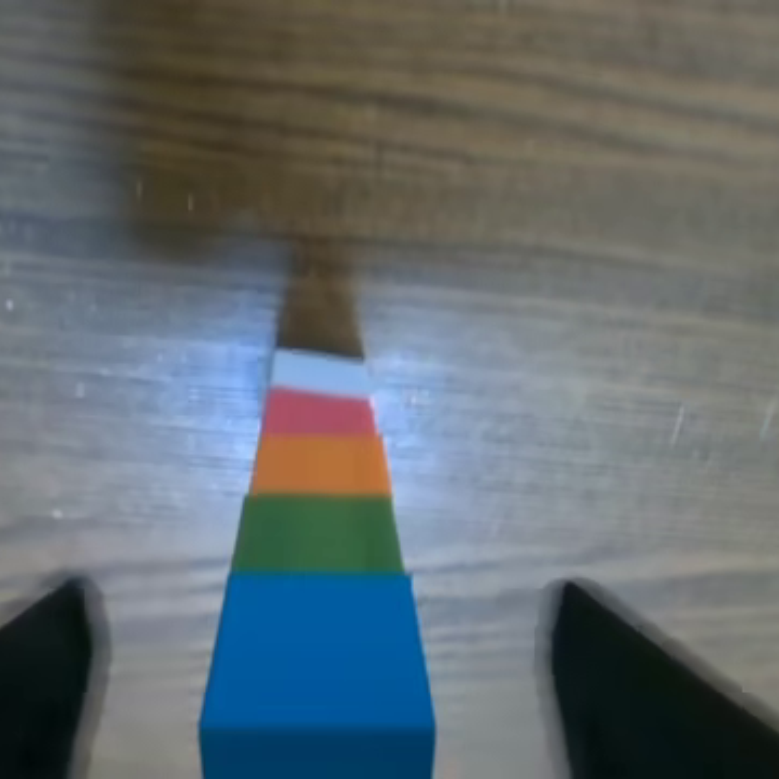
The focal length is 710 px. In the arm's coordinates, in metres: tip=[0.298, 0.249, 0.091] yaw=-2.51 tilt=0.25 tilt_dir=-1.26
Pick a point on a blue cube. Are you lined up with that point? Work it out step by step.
Blue cube: pixel (319, 700)
Going straight down, the gripper lands at: (330, 606)
Offset right in the image ≈ -0.001 m
Offset up in the image ≈ 0.002 m
Image right, in the arm's axes = (cos(yaw), sin(yaw)) = (cos(-2.51), sin(-2.51)) = (-0.807, -0.590)
Image up, in the arm's axes = (-sin(yaw), cos(yaw)) = (0.590, -0.807)
Move = offset right * image right + offset up * image up = -0.001 * (-0.807, -0.590) + 0.002 * (0.590, -0.807) = (0.002, -0.001) m
Target = tip + move = (0.298, 0.249) + (0.002, -0.001) = (0.300, 0.248) m
Length of the move = sqrt(0.002^2 + (-0.001)^2) = 0.002 m
Lined up (within 0.02 m)? 0.002 < 0.02, so yes
